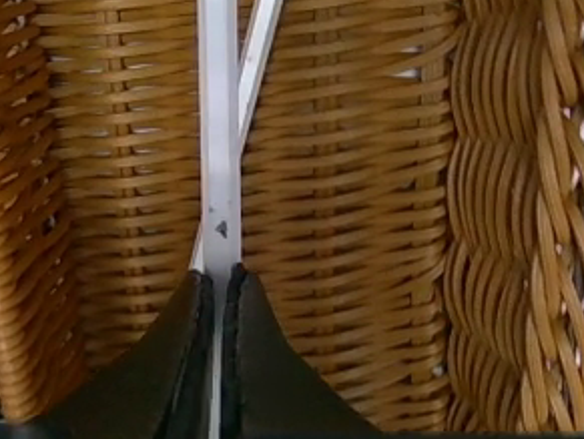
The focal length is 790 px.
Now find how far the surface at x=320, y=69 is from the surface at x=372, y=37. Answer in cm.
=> 1.6 centimetres
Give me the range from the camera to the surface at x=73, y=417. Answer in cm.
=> 7.8 centimetres
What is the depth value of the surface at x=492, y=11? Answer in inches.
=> 7.1 inches
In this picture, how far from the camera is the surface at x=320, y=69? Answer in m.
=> 0.204 metres
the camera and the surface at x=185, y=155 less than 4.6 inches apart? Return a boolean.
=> False
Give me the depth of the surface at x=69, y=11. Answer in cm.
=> 19.8 centimetres
